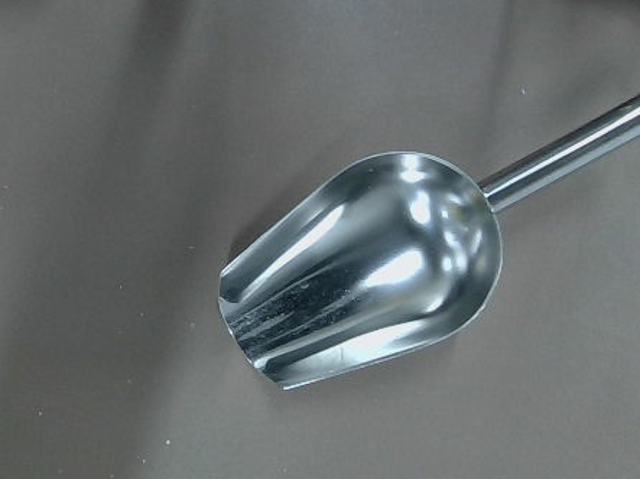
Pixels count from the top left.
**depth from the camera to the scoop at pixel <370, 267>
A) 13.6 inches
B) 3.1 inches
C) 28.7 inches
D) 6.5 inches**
A

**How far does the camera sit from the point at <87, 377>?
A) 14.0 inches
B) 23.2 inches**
A

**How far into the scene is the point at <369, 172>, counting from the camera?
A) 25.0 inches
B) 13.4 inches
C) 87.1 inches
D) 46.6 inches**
B

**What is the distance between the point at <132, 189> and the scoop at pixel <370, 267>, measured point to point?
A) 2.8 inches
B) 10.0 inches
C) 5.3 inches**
C

